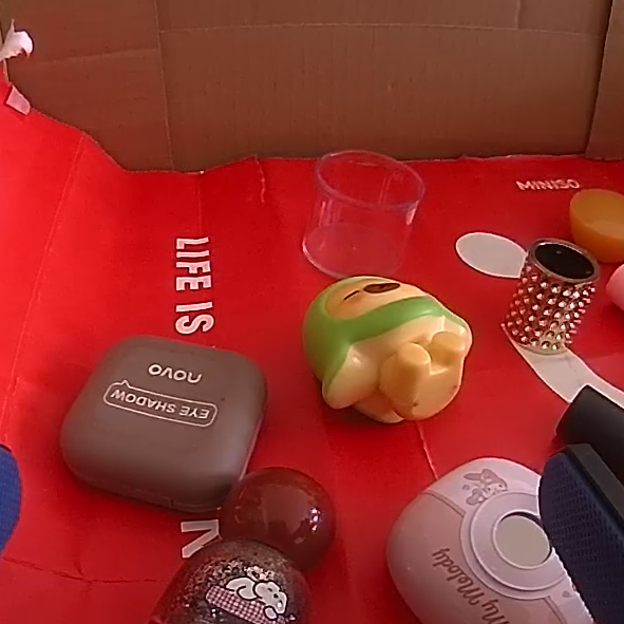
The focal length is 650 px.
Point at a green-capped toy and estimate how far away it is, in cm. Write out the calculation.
Position in the image: (388, 347)
Edge pixels: (302, 325), (462, 373)
Apparent size = sqrt((462 - 302)^2 + (373 - 325)^2) = 167 px
True size: about 4.4 cm
Distance = focal length * true size / apparent size = 650 * 4.4 / 167 = 17.1 cm
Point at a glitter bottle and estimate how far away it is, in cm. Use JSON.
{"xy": [230, 605], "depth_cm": 10.9}
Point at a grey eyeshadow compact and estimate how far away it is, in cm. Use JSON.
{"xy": [162, 416], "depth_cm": 15.8}
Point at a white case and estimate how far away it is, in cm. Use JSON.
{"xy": [481, 579], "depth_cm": 11.6}
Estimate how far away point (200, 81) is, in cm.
27.3
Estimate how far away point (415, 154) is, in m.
0.306
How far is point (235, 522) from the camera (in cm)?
13.1
